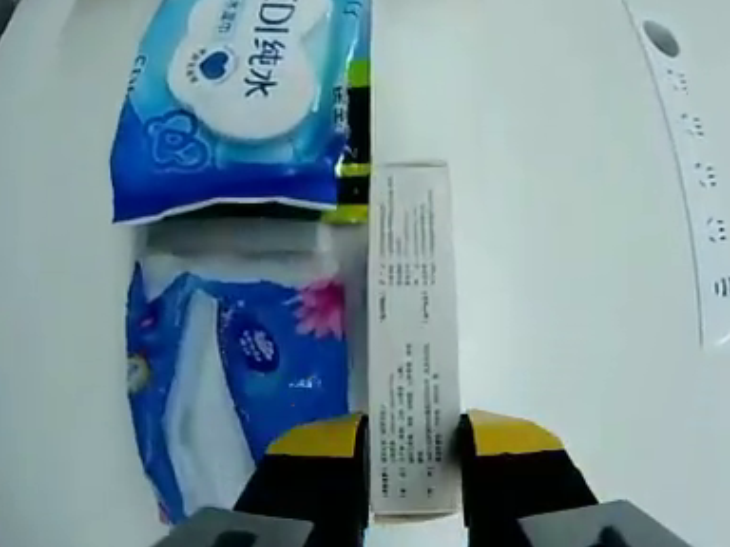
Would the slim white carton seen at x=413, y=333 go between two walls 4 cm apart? Yes.
